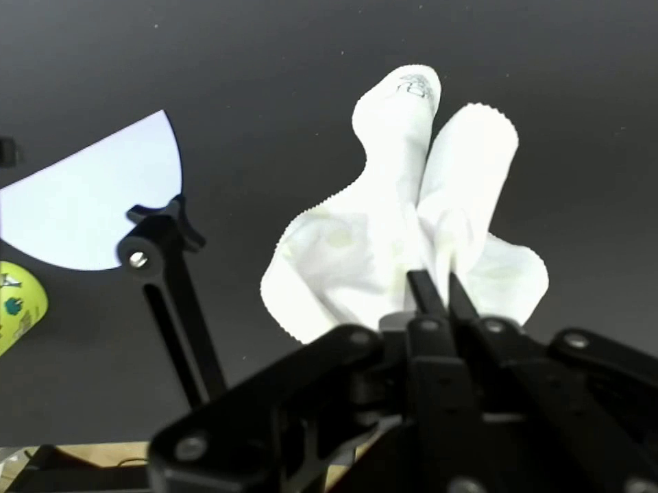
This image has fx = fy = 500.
From the look of it, the point at (114,152) is 486 millimetres from the camera.
From the look of it, the point at (77,229) is 534 millimetres from the camera.
From the look of it, the point at (54,42) is 446 millimetres from the camera.
From the look of it, the point at (345,167) is 461 millimetres from the camera.
From the look of it, the point at (232,473) is 86 millimetres from the camera.
From the look of it, the point at (482,148) is 201 millimetres from the camera.
The point at (338,33) appears at a camera distance of 408 millimetres.
The segment joining the point at (482,148) and the point at (345,167) has a length of 266 millimetres.
